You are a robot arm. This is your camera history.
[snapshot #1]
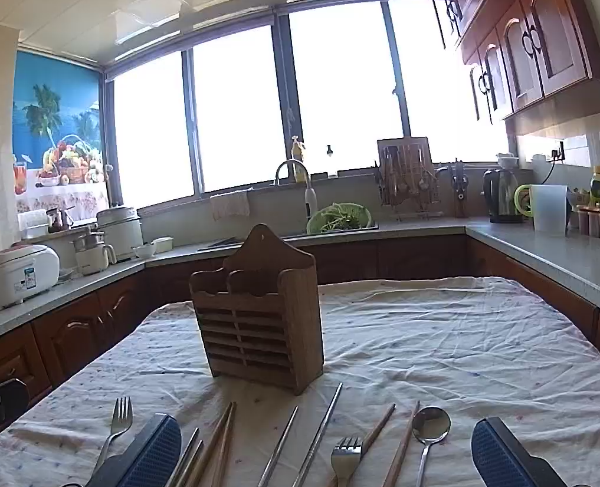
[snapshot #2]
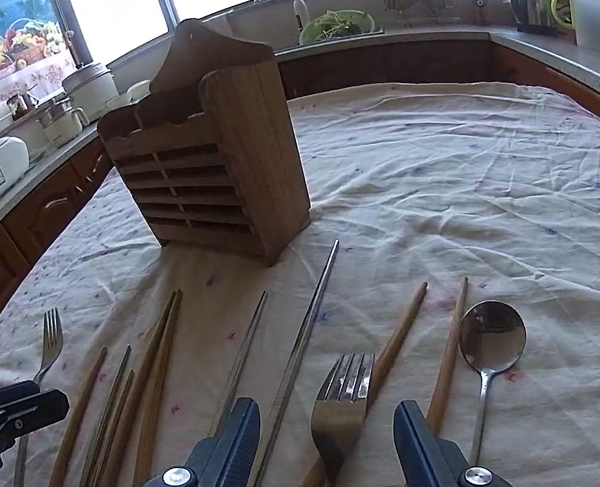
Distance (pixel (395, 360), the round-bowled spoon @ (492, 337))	0.05 m
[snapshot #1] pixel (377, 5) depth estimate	1.99 m
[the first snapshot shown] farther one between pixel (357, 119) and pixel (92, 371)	pixel (357, 119)
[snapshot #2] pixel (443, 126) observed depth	0.40 m
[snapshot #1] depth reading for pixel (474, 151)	1.97 m
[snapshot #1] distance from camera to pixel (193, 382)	0.45 m
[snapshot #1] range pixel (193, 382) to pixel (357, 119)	1.98 m
